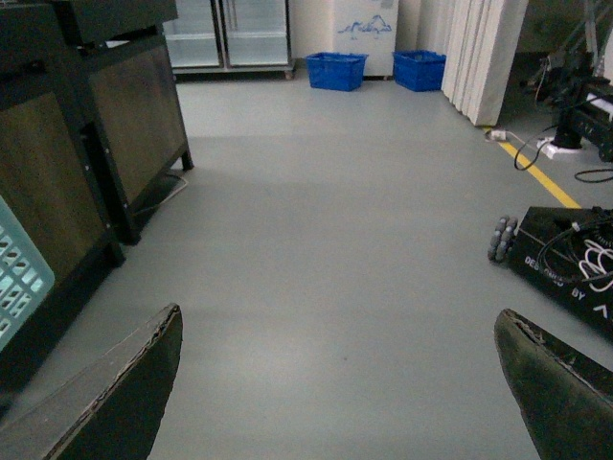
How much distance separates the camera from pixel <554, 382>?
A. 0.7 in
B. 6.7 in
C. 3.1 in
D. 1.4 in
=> C. 3.1 in
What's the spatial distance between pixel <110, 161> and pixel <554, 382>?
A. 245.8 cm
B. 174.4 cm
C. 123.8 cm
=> C. 123.8 cm
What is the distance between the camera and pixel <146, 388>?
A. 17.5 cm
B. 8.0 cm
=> B. 8.0 cm
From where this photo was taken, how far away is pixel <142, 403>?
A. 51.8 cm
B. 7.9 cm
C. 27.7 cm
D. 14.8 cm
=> B. 7.9 cm
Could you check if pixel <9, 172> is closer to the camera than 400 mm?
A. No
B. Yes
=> A. No
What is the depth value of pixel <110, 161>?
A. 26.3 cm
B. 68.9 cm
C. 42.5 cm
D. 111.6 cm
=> D. 111.6 cm
